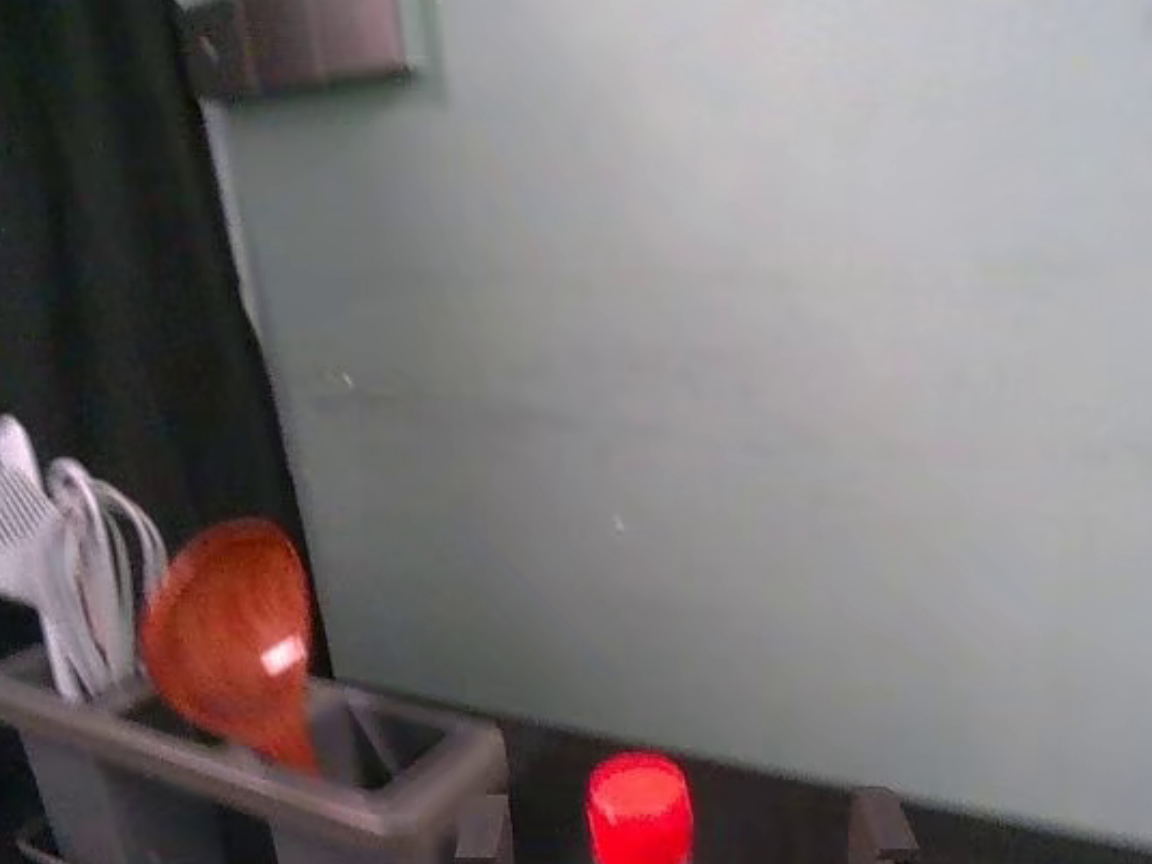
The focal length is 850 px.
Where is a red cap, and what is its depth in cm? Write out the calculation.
Pixel: (636, 793)
Endpoints: (588, 817), (692, 817)
Size in pixels = 692 - 588 = 104 px
True size ≈ 3.0 cm
Depth = focal length · true size / size in pixels = 850 · 3.0 / 104 = 24.5 cm
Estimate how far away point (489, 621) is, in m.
0.993
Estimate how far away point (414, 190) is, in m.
0.847
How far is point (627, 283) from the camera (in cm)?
79.4
